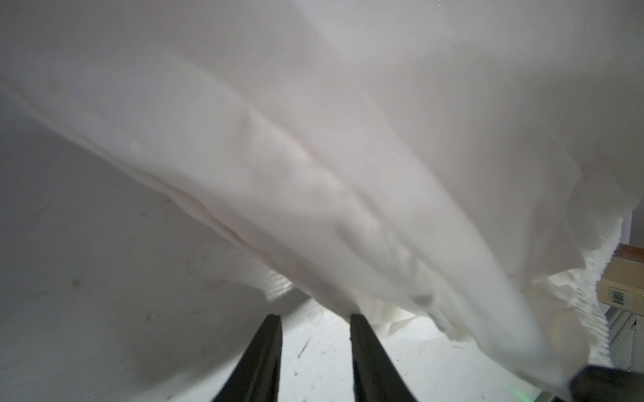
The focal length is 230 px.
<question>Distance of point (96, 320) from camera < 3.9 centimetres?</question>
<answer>no</answer>
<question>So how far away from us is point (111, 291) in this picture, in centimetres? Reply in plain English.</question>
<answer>Measured from the camera, point (111, 291) is 7.4 centimetres away.</answer>
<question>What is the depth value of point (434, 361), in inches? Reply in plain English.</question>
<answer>Point (434, 361) lies at roughly 6.1 inches from the camera.</answer>
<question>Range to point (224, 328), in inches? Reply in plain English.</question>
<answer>The z-distance from the camera to point (224, 328) is 3.6 inches.</answer>
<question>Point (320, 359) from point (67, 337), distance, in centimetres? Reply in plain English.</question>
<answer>Going straight from point (320, 359) to point (67, 337) covers 9.6 centimetres.</answer>
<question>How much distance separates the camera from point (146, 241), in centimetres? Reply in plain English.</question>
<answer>Seen from the camera, point (146, 241) lies at a depth of 7.7 centimetres.</answer>
